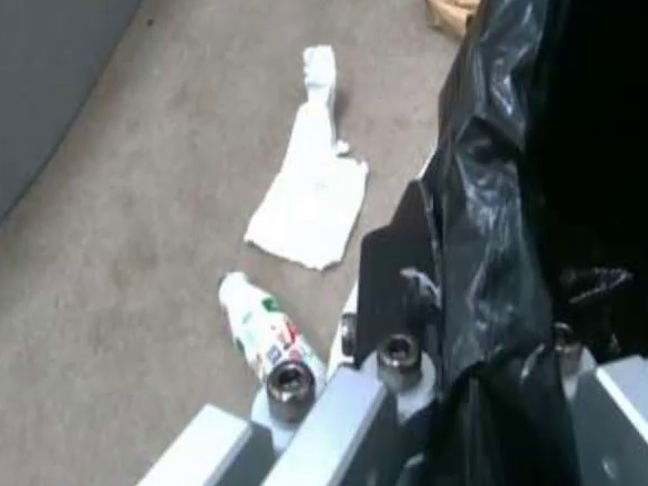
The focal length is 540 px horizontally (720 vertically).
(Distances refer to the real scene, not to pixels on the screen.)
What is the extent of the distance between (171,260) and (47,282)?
13.9cm

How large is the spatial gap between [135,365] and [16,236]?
0.780 feet

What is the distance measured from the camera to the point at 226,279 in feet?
1.781

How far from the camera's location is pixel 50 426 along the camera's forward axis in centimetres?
53.2

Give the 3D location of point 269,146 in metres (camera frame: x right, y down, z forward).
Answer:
(-0.065, -0.089, 0.673)

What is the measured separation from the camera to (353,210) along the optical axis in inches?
23.48

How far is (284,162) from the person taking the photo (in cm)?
64.5

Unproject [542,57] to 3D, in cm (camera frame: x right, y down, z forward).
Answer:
(4.9, -3.1, 11.5)

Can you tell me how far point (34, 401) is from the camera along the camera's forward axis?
54.9 cm

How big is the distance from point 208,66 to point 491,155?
715mm

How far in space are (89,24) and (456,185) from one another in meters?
0.776

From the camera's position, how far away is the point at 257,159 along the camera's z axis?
2.182 ft

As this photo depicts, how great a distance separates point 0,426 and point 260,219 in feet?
0.932

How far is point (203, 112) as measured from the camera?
0.730 m

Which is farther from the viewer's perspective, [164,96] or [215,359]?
[164,96]

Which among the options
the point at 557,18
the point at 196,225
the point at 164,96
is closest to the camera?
the point at 557,18

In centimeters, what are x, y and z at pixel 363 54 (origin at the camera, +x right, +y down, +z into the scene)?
(5.6, -19.3, 73.3)

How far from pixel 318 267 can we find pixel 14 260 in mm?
356

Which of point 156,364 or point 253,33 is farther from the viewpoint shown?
point 253,33

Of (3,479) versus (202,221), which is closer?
(3,479)

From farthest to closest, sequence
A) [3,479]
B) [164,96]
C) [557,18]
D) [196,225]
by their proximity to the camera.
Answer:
1. [164,96]
2. [196,225]
3. [3,479]
4. [557,18]

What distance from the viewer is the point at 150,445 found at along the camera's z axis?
50.4cm

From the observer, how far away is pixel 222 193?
64.7 centimetres
